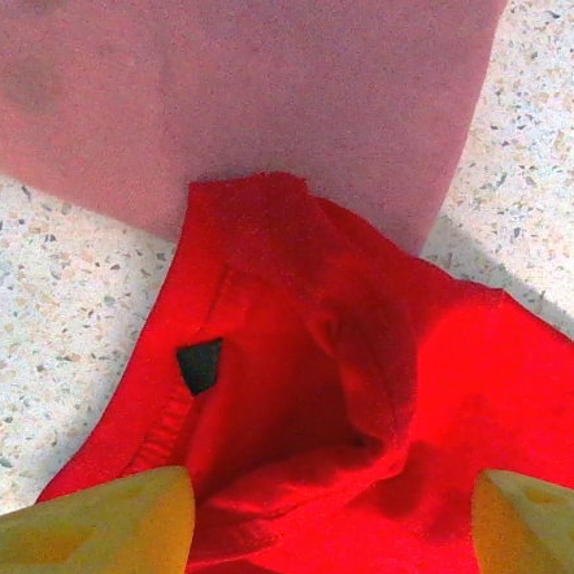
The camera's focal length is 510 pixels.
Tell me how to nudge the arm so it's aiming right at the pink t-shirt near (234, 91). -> Left 0.025m, up 0.064m
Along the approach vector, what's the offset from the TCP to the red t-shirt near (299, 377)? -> 0.064m
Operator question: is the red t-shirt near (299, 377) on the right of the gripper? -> Nope
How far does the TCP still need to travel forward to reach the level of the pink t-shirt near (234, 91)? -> 0.070m
